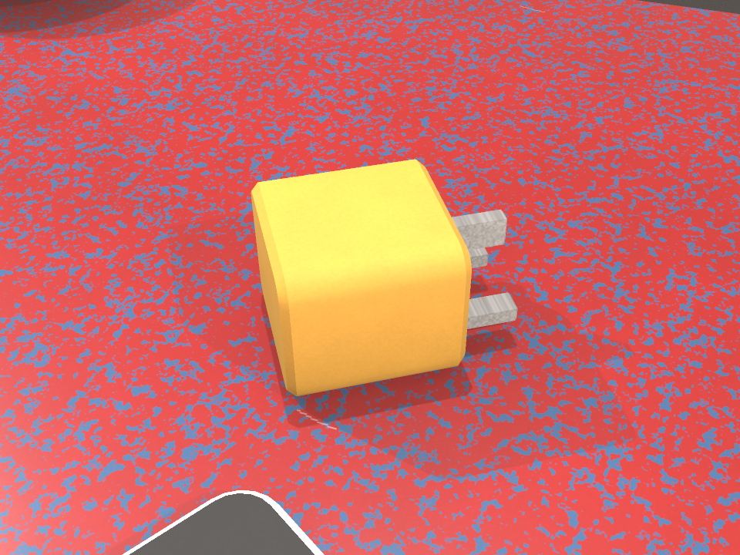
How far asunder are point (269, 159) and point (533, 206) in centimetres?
8.6

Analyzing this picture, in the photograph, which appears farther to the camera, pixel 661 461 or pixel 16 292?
pixel 16 292

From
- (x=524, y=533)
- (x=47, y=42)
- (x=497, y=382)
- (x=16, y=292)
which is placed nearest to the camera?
(x=524, y=533)

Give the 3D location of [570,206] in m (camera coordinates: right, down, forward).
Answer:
(0.061, -0.022, 0.284)

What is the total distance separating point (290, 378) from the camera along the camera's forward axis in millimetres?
218

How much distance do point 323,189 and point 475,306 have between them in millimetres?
48

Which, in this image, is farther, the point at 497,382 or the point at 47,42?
the point at 47,42

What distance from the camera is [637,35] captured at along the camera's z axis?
1.210 feet

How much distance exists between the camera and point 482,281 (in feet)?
0.85

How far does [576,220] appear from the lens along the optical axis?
10.98 inches

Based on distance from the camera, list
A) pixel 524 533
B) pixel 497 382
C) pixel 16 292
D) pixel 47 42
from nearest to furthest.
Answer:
pixel 524 533, pixel 497 382, pixel 16 292, pixel 47 42

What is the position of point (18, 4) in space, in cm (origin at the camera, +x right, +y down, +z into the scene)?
(-14.8, -11.5, 39.6)

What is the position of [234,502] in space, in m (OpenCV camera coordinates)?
(-0.028, 0.046, 0.194)

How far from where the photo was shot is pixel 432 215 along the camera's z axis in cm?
21.8

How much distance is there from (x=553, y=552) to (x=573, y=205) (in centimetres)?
12.2

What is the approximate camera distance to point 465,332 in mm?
223

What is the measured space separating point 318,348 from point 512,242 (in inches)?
3.26

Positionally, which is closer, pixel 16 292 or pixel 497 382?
pixel 497 382

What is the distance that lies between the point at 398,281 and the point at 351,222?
0.79 inches

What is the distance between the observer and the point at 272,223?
21.6 cm

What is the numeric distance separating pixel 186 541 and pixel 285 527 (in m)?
0.02

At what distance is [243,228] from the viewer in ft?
0.91

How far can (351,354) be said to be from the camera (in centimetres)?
21.7
